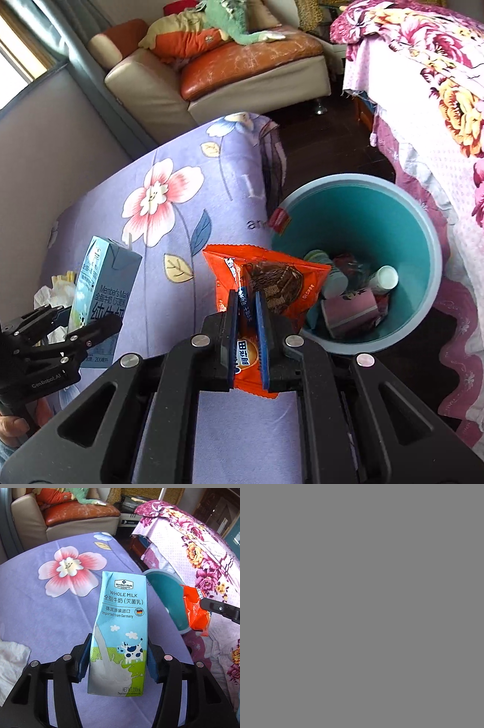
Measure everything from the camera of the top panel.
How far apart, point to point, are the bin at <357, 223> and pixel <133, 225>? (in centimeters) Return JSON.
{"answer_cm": 36.9}

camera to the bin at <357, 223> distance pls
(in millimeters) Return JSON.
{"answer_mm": 351}

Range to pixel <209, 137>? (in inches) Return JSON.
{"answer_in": 14.2}

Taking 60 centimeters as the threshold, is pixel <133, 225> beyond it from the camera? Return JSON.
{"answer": false}

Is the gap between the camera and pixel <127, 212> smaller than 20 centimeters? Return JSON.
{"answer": false}

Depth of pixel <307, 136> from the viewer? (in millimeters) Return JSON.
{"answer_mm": 971}

